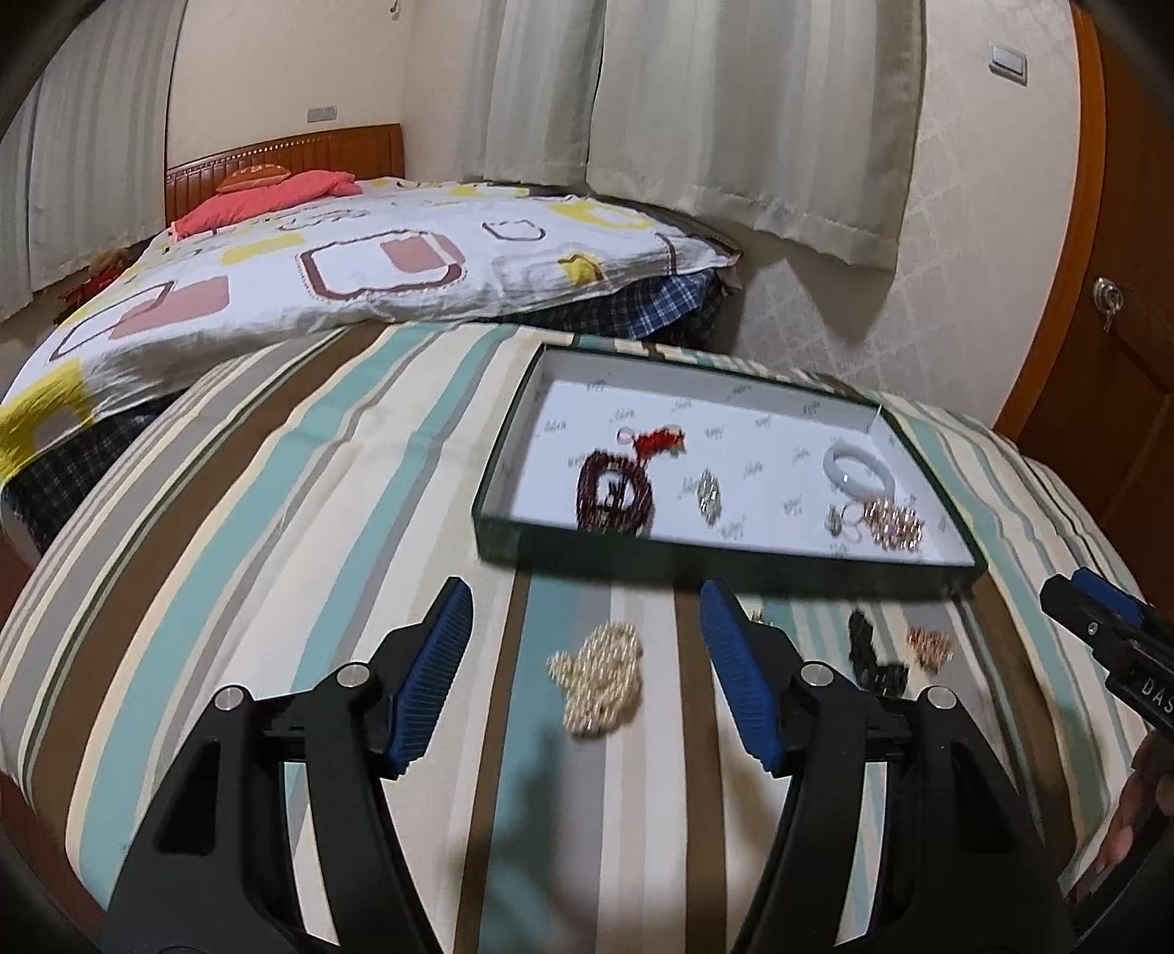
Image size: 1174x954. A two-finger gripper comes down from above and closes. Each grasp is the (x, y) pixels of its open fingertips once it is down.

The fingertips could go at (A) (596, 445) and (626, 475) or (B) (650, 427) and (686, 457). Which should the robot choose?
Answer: B

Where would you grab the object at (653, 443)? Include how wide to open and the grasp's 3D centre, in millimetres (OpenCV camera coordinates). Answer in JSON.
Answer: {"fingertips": [[635, 423], [681, 469]], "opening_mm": 58, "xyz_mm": [50, -20, 321]}

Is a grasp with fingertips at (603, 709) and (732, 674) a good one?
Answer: No

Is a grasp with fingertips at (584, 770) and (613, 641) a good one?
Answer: No

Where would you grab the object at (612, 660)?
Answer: [[522, 680], [662, 673]]

